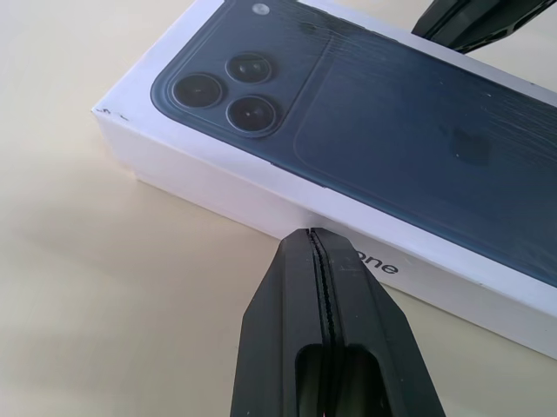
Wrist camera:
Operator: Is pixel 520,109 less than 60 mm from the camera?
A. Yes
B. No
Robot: B. No
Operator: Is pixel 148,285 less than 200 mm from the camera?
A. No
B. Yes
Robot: B. Yes
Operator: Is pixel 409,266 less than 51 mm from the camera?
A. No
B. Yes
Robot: A. No
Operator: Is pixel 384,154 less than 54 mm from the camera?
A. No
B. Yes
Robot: A. No
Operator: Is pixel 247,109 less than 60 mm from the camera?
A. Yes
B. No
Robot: B. No
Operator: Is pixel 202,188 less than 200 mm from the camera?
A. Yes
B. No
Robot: A. Yes
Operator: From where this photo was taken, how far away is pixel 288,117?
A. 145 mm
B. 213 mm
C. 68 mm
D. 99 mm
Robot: D. 99 mm
